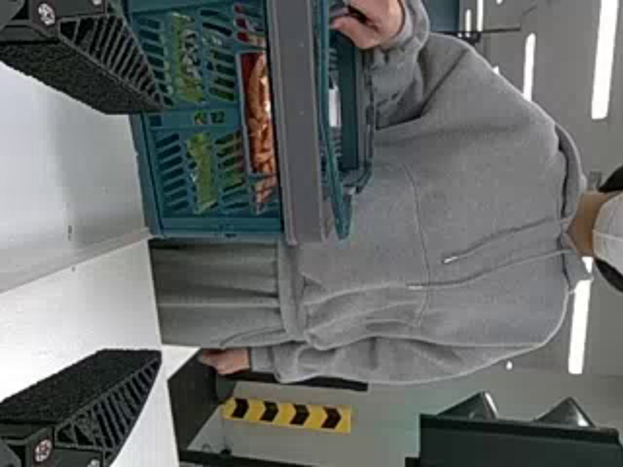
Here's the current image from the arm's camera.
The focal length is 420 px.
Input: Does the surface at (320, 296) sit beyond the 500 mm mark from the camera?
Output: yes
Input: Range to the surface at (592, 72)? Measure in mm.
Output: 3658 mm, roughly.
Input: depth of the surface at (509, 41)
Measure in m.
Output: The camera is 6.588 m from the surface at (509, 41).
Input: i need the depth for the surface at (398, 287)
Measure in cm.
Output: Depth: 63.5 cm.
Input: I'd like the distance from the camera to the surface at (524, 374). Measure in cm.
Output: It's 280.8 cm away.
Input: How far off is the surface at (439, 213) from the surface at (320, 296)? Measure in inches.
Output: My estimate is 8.6 in.
